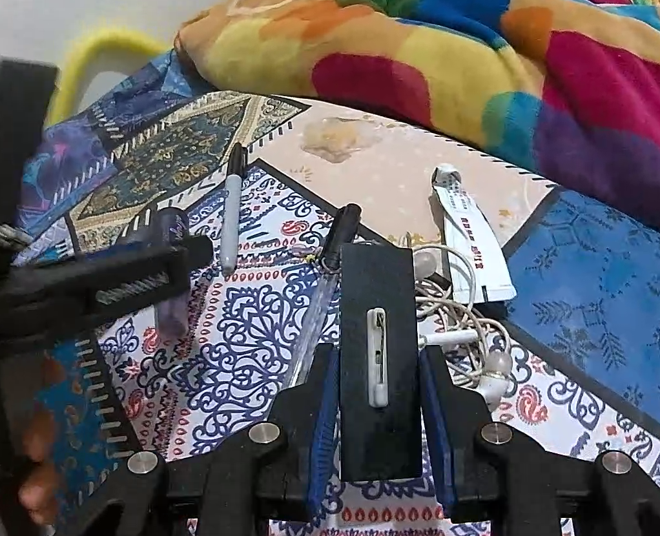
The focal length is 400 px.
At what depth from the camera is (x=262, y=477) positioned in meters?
0.07

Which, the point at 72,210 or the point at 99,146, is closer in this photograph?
the point at 72,210

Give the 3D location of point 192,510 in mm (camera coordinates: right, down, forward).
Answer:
(-30, 50, 68)

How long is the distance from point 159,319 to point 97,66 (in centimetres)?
115.0

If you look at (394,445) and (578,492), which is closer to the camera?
(578,492)

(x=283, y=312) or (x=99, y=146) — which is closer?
(x=283, y=312)

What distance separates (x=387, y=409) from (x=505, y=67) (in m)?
0.30

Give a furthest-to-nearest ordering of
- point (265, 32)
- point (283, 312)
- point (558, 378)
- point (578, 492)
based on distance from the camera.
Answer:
1. point (265, 32)
2. point (283, 312)
3. point (558, 378)
4. point (578, 492)

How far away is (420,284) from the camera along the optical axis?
18.8cm

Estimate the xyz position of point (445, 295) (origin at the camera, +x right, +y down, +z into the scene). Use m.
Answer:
(0.054, 0.013, 0.180)

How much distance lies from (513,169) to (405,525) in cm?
21.1

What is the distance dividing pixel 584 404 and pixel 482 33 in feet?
1.08

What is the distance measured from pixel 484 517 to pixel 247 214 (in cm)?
22.8

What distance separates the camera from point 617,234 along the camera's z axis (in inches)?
7.11

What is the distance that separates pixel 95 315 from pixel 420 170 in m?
0.20

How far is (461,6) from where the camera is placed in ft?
1.11

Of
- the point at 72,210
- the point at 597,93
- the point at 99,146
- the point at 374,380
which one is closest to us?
the point at 374,380

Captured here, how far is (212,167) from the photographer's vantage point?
312mm

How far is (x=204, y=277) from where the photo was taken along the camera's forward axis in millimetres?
230

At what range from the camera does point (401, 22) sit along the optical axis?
0.35 meters

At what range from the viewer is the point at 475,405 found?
0.09 meters

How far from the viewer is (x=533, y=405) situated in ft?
0.46

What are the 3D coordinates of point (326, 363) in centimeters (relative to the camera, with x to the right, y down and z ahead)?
(-0.1, 2.6, 10.8)
